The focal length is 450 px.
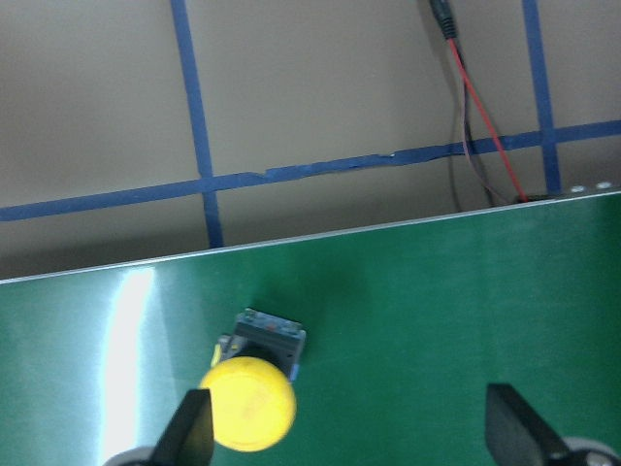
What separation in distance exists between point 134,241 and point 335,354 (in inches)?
6.56

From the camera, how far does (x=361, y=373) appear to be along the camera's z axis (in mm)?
248

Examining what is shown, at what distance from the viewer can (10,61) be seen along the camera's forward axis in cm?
31.2

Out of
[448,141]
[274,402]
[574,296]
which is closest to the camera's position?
[274,402]

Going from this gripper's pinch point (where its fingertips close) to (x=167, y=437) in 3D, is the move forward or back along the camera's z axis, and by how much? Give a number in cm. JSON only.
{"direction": "back", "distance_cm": 4.5}

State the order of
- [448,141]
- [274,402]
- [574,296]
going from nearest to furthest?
[274,402] < [574,296] < [448,141]

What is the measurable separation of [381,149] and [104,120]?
0.19 m

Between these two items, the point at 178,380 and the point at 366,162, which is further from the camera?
the point at 366,162

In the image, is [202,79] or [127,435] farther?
[202,79]

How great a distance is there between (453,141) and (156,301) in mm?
217

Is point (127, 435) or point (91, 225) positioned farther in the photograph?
point (91, 225)

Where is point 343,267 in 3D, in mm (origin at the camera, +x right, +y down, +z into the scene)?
(17, 19, 246)

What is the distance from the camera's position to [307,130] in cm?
31.1

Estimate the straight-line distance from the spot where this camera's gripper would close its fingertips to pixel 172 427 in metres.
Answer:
0.06

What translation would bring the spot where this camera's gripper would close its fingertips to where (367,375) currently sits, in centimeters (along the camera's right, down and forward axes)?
(1.8, 2.1, 8.8)

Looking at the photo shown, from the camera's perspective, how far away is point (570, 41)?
30.4cm

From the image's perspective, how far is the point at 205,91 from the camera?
1.020 ft

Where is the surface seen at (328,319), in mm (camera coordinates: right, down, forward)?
(9, 48, 248)

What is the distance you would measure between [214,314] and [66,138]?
0.573 ft

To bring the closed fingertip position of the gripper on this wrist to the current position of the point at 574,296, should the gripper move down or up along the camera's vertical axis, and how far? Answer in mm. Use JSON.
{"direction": "up", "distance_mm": 23}

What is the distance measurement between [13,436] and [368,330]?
211 millimetres

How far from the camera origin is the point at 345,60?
12.10 inches

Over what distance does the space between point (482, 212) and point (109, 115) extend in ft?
0.83

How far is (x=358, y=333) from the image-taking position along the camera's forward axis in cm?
24.8

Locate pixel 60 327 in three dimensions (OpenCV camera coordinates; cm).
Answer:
(-14.1, 5.3, 25.2)

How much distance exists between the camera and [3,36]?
1.019 ft

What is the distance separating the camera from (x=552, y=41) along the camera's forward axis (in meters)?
0.30
